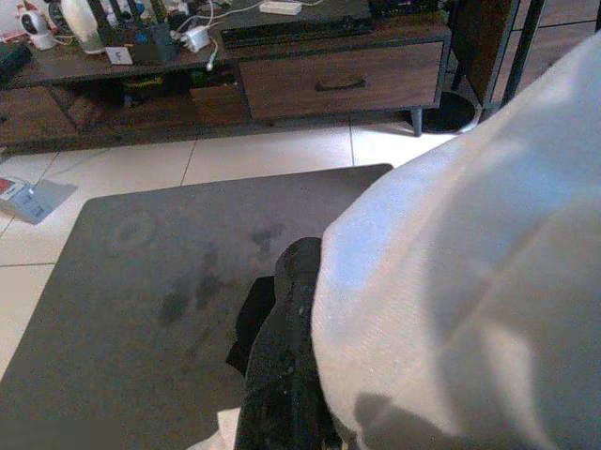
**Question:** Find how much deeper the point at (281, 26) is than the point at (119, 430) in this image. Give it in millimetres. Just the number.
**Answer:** 588

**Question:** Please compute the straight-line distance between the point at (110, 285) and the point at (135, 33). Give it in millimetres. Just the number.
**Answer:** 831

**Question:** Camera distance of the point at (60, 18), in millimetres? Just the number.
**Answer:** 1147

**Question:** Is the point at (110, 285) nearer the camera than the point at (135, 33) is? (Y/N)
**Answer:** Y.

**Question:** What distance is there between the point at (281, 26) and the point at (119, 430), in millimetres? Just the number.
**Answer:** 955

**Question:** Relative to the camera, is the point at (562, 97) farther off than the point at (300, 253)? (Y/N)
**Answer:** N.

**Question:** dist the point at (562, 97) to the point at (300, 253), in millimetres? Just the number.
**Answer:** 58

